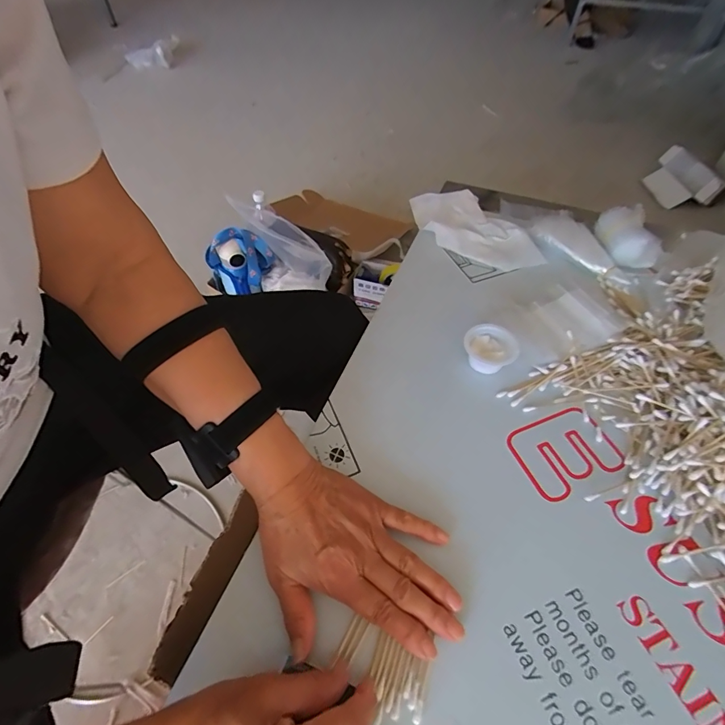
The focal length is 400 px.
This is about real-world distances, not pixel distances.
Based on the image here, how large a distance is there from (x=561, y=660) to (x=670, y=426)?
221 mm

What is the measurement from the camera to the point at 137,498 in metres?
0.78

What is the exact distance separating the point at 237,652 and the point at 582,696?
0.776 feet

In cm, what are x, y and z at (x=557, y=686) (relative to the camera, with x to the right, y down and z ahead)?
(13.3, 22.0, 26.9)

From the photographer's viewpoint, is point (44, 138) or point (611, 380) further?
point (611, 380)

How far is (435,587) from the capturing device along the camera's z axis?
0.29 metres

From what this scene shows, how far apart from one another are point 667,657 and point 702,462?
145 millimetres

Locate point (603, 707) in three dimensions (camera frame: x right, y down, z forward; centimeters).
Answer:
(15.9, 22.8, 26.2)

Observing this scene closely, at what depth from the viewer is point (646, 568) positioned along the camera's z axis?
309mm

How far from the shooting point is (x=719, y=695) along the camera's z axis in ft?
0.86

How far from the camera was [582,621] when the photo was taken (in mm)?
289

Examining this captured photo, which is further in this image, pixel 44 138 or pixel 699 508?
pixel 699 508

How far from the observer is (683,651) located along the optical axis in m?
0.28

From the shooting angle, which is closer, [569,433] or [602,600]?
[602,600]

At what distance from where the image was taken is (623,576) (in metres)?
0.30

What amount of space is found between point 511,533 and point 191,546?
0.64 metres

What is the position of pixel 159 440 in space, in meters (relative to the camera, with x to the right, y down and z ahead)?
(-0.203, 0.077, 0.395)

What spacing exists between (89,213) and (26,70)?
0.07 metres

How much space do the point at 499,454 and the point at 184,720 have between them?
29.2 cm

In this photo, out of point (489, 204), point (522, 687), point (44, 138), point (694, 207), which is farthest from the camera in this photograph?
point (694, 207)

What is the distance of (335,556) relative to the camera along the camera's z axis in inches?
11.29

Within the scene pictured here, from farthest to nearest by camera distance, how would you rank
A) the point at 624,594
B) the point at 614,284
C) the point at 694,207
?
1. the point at 694,207
2. the point at 614,284
3. the point at 624,594

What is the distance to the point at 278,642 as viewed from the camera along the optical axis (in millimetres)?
276
